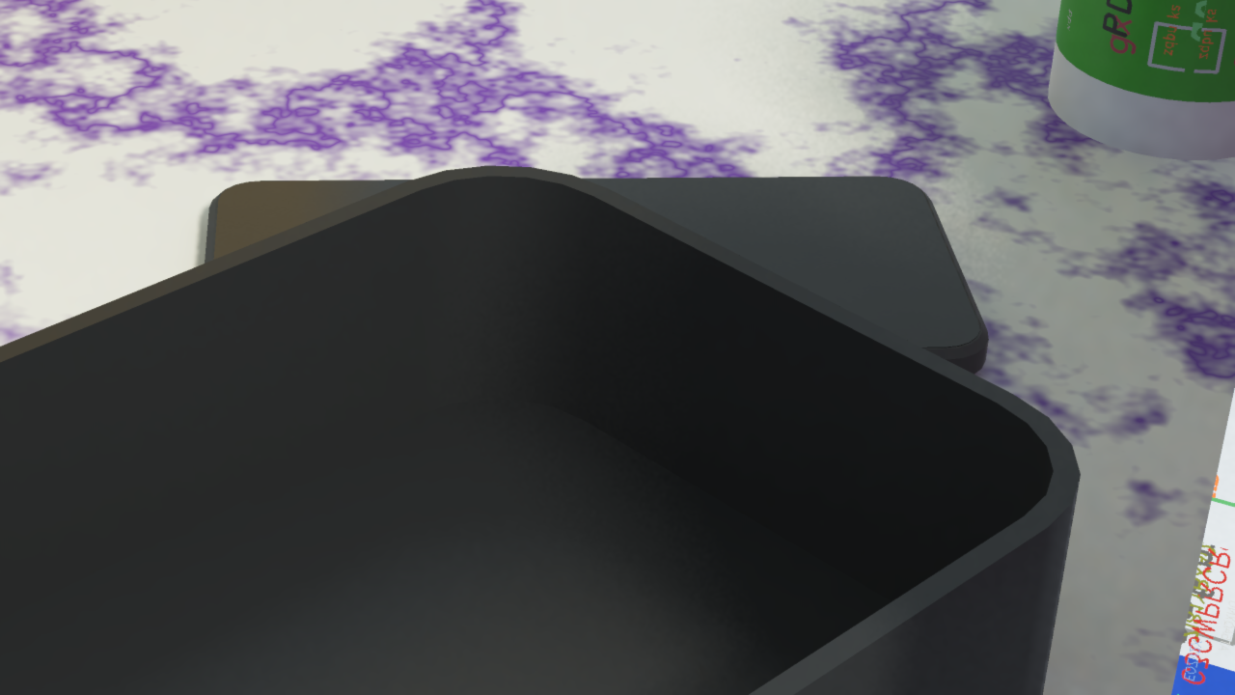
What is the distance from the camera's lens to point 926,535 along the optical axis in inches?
16.33

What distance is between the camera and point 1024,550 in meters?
0.362

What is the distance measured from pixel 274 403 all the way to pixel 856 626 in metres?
0.138

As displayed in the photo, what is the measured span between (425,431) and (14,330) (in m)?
0.091

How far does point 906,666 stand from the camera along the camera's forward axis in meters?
0.350

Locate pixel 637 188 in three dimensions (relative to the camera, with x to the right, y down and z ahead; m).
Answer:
(0.004, -0.034, 0.539)

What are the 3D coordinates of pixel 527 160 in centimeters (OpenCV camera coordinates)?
(-2.1, -4.2, 56.6)

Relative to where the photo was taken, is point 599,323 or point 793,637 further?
point 599,323

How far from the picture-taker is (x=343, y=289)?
0.440m

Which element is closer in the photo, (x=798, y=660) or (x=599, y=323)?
(x=798, y=660)

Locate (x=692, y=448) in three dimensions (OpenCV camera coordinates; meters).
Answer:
(0.014, 0.018, 0.450)

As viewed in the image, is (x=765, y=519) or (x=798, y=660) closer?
(x=798, y=660)

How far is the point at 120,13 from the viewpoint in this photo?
24.58 inches

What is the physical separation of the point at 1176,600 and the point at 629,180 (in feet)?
0.538

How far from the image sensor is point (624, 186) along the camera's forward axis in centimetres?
54.0

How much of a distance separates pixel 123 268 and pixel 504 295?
0.320ft

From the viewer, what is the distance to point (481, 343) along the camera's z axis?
0.468 metres

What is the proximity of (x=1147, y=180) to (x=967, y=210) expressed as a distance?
4.7cm

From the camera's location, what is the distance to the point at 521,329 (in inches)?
18.39

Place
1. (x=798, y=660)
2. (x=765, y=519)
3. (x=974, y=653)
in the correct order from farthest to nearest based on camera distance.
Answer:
(x=765, y=519)
(x=798, y=660)
(x=974, y=653)

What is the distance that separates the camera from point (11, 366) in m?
0.392

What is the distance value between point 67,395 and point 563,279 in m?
0.099

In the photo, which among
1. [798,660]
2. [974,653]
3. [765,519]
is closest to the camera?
[974,653]
